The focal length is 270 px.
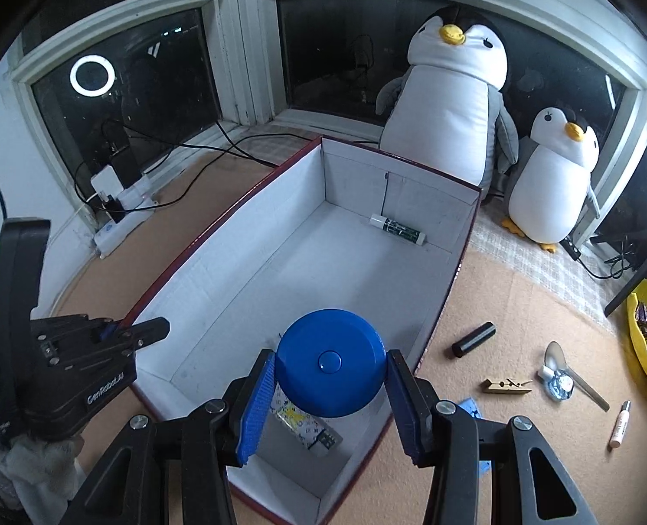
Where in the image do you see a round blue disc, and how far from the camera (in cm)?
[331,369], 10.4 cm

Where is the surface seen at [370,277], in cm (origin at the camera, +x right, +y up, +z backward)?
(5.2, -1.7, -29.2)

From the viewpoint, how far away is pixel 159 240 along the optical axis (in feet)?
1.151

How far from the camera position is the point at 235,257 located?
0.257 m

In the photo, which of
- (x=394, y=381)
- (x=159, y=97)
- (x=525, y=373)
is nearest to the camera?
(x=394, y=381)

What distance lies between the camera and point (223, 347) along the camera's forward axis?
9.74 inches

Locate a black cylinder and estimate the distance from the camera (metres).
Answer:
[474,338], 0.228 metres

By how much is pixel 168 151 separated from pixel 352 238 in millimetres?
447

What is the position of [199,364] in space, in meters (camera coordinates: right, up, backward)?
(-0.127, -0.101, -0.236)

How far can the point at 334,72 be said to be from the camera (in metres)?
0.450

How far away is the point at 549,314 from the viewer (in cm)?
25.0

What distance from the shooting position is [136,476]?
0.122 ft

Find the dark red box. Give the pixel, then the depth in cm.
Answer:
(224,219), 21.9 cm

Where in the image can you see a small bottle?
[556,382]

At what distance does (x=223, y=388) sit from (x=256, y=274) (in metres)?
0.132

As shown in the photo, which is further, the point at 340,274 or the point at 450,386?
the point at 340,274

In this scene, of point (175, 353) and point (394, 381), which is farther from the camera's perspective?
point (175, 353)

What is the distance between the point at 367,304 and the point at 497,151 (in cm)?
29.3

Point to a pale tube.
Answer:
[619, 423]

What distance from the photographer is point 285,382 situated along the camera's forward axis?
0.106 m

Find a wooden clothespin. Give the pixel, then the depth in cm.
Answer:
[506, 386], 19.7 cm

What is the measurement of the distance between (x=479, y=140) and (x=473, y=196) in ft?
0.373

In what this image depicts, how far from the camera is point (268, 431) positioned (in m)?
0.197
